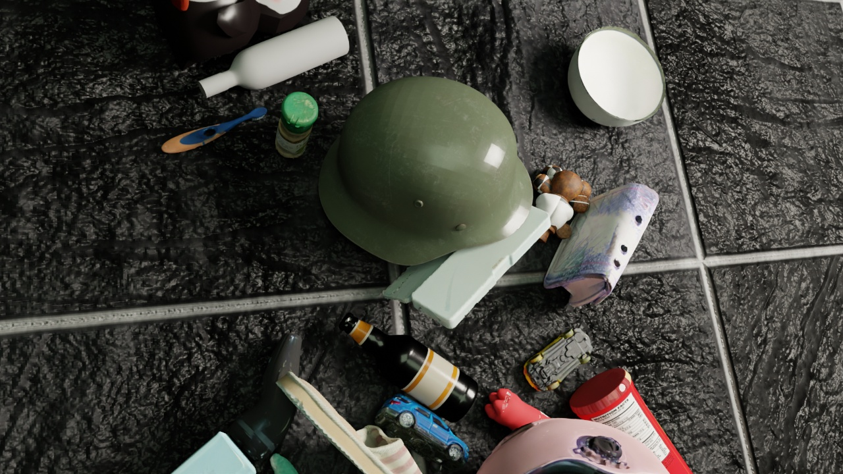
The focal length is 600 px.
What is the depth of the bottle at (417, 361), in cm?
72.6
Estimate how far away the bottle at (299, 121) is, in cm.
72.5
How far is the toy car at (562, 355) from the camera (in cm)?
80.7
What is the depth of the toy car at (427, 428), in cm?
71.6
